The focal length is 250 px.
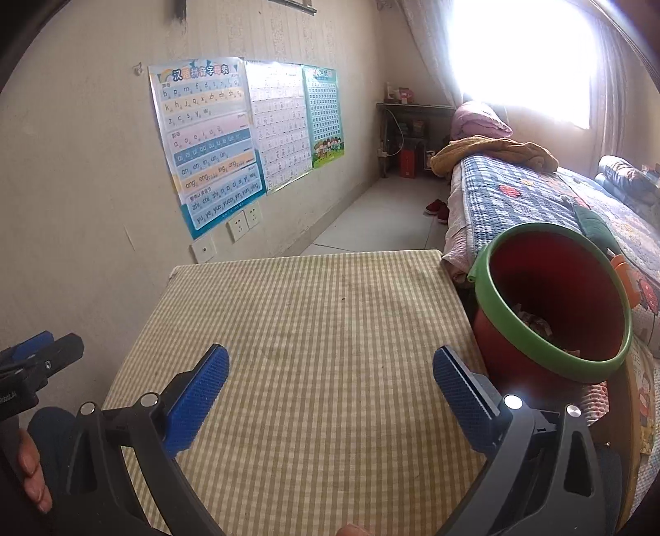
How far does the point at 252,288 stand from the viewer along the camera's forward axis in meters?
0.422

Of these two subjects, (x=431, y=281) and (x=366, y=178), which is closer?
(x=431, y=281)

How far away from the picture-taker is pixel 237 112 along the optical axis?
2.362ft

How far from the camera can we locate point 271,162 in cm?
96.4

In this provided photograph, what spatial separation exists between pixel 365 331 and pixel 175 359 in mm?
279

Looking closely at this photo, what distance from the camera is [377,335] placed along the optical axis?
0.323 meters

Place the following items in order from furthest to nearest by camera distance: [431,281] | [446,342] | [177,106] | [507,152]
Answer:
[507,152] → [177,106] → [431,281] → [446,342]

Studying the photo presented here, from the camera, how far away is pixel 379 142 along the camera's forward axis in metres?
2.056

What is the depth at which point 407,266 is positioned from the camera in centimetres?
42.8

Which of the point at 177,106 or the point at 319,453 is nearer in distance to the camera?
the point at 319,453

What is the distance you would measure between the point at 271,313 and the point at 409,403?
0.767ft

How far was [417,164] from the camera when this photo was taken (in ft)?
7.080

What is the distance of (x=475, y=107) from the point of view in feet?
4.833

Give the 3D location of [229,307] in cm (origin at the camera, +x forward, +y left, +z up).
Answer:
(39.0, 16.4, -4.7)

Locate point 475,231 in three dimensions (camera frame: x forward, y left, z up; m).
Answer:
(0.414, -0.272, 0.088)

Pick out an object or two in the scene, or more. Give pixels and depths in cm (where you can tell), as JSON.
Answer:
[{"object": "red bin", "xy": [553, 305]}, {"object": "bed", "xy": [516, 194], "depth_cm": 58.6}]

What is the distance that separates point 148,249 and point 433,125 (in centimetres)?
253.4

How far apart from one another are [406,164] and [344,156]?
0.902 meters
